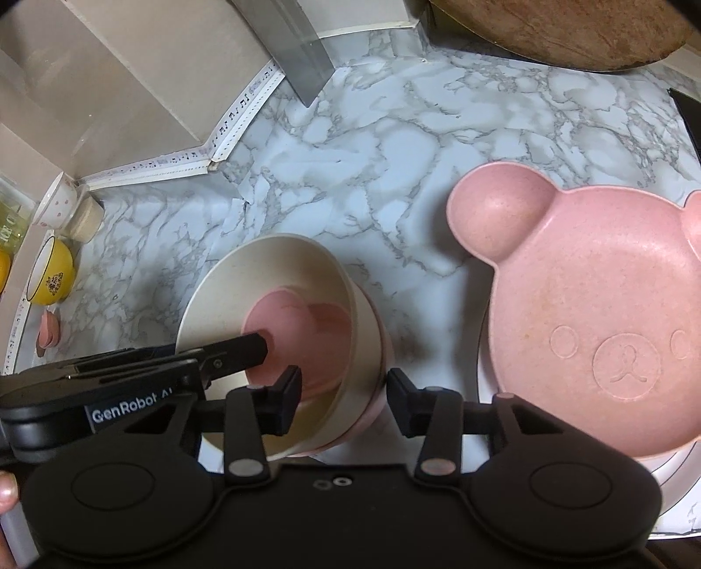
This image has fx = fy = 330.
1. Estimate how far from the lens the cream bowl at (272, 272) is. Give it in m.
0.172 m
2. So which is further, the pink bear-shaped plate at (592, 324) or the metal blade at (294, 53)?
the metal blade
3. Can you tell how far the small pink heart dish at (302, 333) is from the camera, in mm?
173 mm
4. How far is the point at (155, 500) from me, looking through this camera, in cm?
4.2 cm
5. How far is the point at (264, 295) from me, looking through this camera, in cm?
18.1 cm
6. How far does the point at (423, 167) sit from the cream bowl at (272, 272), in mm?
178 mm
